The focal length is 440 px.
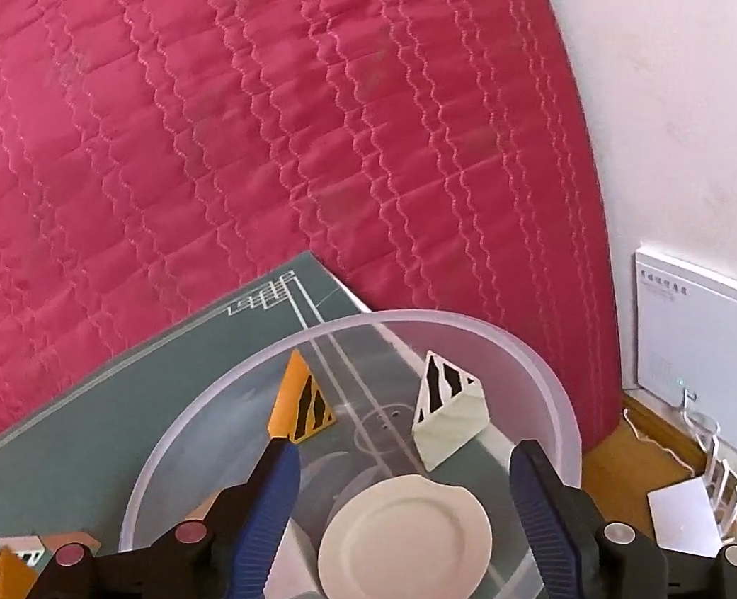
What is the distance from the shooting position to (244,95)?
1.513 ft

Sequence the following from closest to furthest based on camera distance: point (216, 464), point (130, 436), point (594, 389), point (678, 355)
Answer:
point (216, 464)
point (130, 436)
point (678, 355)
point (594, 389)

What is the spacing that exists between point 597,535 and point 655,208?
2.323 ft

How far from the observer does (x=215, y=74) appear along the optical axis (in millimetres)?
441

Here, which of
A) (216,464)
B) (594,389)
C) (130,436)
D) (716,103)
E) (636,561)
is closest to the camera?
(636,561)

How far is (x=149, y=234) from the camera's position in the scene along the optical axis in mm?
475

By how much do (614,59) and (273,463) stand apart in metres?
0.71

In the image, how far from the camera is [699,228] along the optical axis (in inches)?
20.72

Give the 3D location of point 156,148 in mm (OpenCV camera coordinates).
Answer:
(-248, -179, 445)

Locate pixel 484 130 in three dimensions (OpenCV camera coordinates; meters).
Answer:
(0.159, -0.241, 0.568)

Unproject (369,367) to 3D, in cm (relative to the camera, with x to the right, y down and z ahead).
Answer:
(0.1, 4.3, 27.4)

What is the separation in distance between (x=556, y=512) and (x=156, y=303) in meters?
0.52

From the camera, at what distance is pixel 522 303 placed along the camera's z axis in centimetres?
66.8

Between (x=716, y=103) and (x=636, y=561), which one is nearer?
(x=636, y=561)

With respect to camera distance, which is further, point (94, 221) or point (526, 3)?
point (526, 3)

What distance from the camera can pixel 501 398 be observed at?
0.662 feet

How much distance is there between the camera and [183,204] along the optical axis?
478mm

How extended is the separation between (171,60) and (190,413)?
40.7cm

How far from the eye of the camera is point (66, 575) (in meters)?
0.06

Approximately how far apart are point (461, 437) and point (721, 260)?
596 millimetres

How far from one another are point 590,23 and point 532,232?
36.7 centimetres

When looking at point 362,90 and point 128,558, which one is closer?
point 128,558

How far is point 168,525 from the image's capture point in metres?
0.19
